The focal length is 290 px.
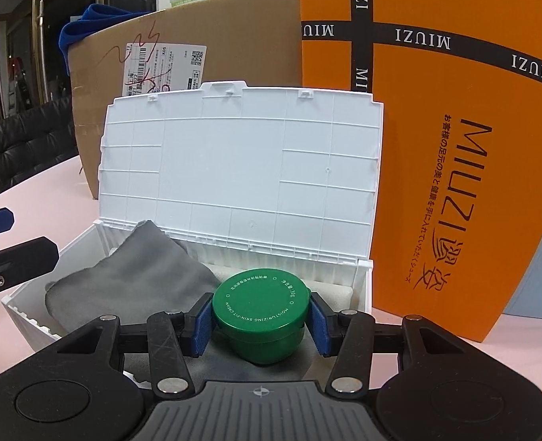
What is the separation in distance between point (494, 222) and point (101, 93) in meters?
0.476

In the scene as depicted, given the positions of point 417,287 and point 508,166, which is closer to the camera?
point 508,166

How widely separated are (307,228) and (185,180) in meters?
0.088

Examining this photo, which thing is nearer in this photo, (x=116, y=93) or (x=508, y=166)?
(x=508, y=166)

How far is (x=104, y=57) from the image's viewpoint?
1.052ft

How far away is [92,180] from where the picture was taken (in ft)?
1.456

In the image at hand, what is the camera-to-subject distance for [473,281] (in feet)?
0.629

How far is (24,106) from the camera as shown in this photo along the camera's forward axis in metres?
2.780

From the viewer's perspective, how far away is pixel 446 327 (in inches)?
8.72

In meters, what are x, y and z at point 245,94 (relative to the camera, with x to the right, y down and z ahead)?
(-0.016, -0.081, 0.179)

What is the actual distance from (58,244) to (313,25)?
1.374 ft

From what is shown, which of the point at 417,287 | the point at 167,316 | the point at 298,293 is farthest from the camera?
the point at 417,287

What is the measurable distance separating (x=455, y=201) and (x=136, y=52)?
37.8 cm

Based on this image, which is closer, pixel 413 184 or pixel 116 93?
pixel 413 184

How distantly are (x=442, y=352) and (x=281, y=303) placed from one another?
70 mm

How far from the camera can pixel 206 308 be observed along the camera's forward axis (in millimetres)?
120

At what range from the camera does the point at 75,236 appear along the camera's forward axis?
0.368m

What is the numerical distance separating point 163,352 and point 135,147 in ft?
0.576

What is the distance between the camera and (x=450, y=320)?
0.712 feet

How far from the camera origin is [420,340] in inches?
2.91

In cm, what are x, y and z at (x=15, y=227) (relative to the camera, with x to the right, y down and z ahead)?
(-46.3, 0.8, 39.0)

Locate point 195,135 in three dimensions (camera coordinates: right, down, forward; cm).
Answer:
(-5.1, -5.7, 18.9)

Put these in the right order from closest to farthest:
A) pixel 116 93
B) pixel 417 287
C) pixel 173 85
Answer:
pixel 417 287 → pixel 173 85 → pixel 116 93
